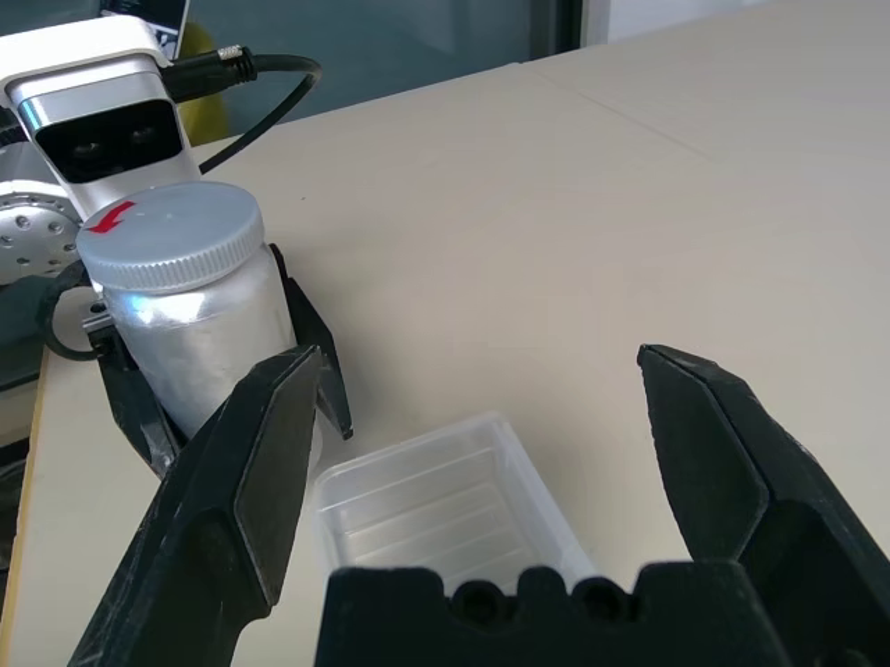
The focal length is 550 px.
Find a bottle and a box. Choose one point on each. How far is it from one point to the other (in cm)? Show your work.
Bottle: pixel (196, 320), depth ≈ 15.5 cm
Box: pixel (445, 507), depth ≈ 28.3 cm
Offset in the image plane ≈ 11.9 cm
Depth offset = 28.3 - 15.5 = 12.8 cm
Straight-line distance = sqrt(offset in the image plane^2 + depth offset^2) = sqrt(11.9^2 + 12.8^2) = 17.5 cm
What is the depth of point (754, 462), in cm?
8.0
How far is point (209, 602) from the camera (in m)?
0.07
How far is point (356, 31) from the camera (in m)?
1.22
